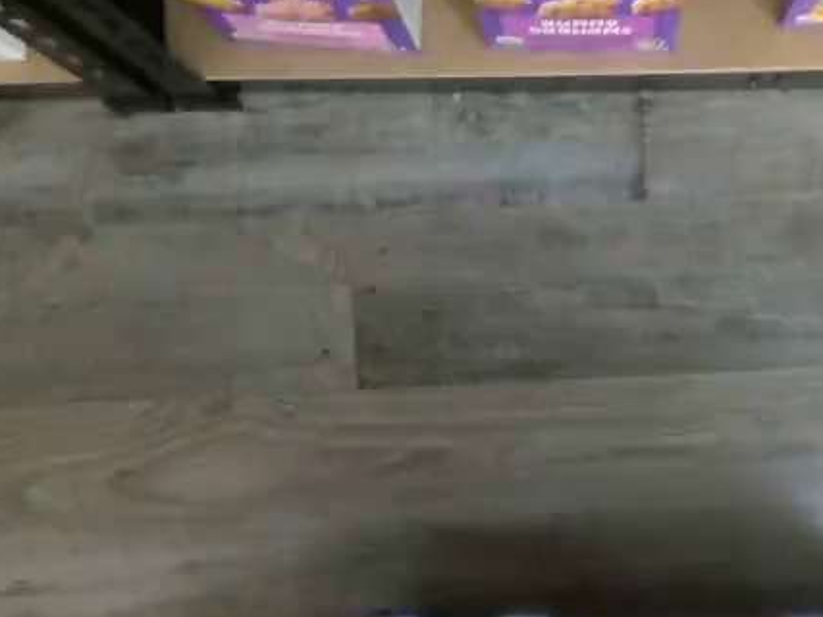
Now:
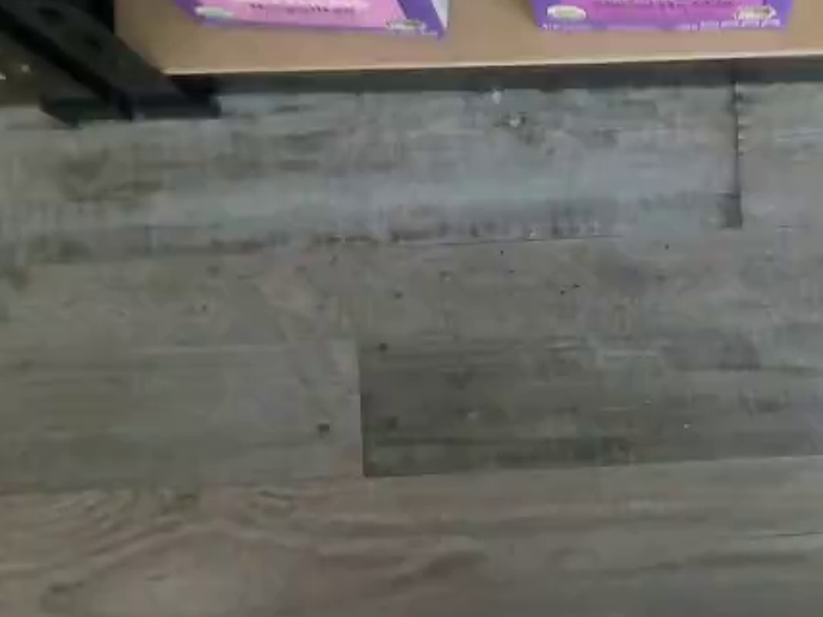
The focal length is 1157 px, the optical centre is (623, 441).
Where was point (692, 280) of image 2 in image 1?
[608, 240]
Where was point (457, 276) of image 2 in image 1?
[428, 236]
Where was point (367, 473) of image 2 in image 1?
[360, 386]
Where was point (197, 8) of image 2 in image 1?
[233, 33]
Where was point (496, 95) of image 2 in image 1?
[456, 96]
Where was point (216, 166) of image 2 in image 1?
[240, 149]
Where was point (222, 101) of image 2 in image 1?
[244, 98]
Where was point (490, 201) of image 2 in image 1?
[453, 178]
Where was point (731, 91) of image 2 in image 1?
[638, 96]
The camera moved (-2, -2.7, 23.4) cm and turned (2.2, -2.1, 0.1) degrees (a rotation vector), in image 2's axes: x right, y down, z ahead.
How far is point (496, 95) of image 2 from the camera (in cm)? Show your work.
Match in image 1: (456, 96)
Lens distortion: small
Corrected for the turn = (456, 96) rotated by (-2.2, 2.1, -0.1) degrees = (500, 146)
Parallax in y = 146 - 95 = 51 px
Pixels from centre = 146 - 441 = -295 px
Depth = (focal length * move down - pixels from centre * move ahead) / parallax = (1157 * (-2.7) - (-295) * 23.4) / 51 = (-3123.9 - (-6903)) / 51 = 3779.1 / 51 = 74.1 cm
